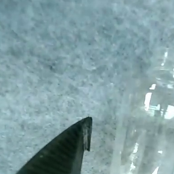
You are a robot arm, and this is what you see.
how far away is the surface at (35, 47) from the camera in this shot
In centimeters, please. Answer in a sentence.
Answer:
The distance from the camera to the surface at (35, 47) is 12.5 centimeters.
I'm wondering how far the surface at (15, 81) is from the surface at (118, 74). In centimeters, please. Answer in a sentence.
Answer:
The segment joining the surface at (118, 74) and the surface at (15, 81) has a length of 6.6 centimeters.
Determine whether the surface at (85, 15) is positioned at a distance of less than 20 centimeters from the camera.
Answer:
yes
